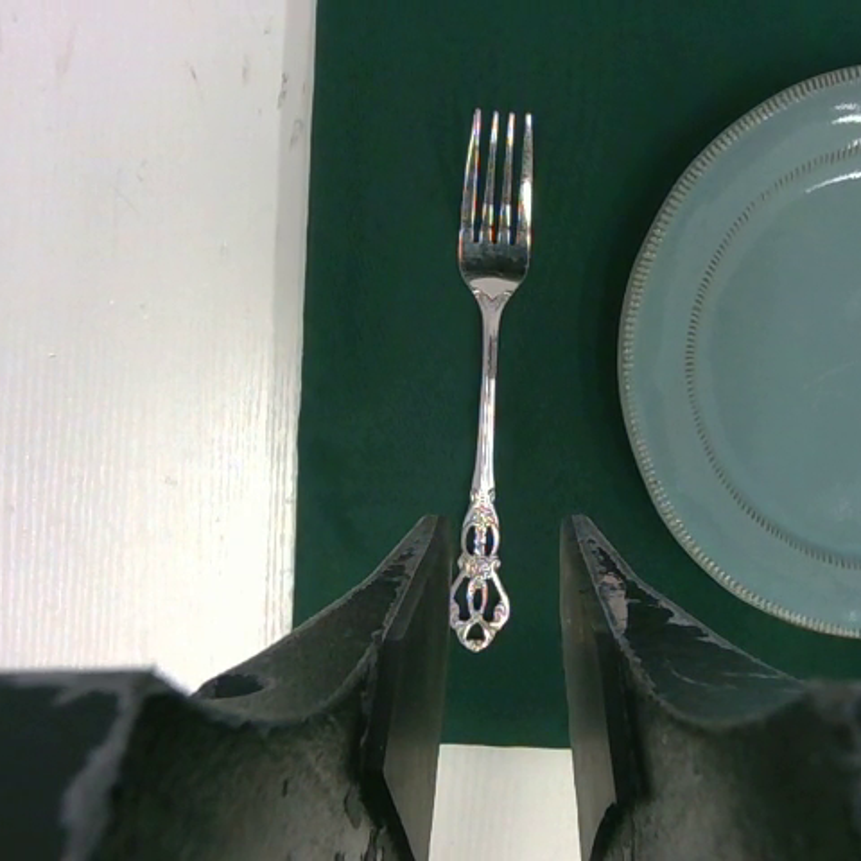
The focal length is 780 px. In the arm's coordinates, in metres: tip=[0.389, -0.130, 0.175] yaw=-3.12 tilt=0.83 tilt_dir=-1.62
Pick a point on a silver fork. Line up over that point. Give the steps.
Silver fork: pixel (494, 237)
Going straight down, the gripper lands at: (477, 460)
Offset right in the image ≈ 0.008 m
Offset up in the image ≈ 0.085 m
Image right, in the arm's axes = (cos(yaw), sin(yaw)) = (cos(-3.12), sin(-3.12)) = (-1.000, -0.022)
Image up, in the arm's axes = (-sin(yaw), cos(yaw)) = (0.022, -1.000)
Move = offset right × image right + offset up × image up = 0.008 × (-1.000, -0.022) + 0.085 × (0.022, -1.000) = (-0.006, -0.085) m
Goal = tip + move = (0.389, -0.130) + (-0.006, -0.085) = (0.383, -0.215) m
Length of the move = √((-0.006)² + (-0.085)²) = 0.085 m
Lined up before moving (within 0.02 m)? 0.085 ≥ 0.02, so no
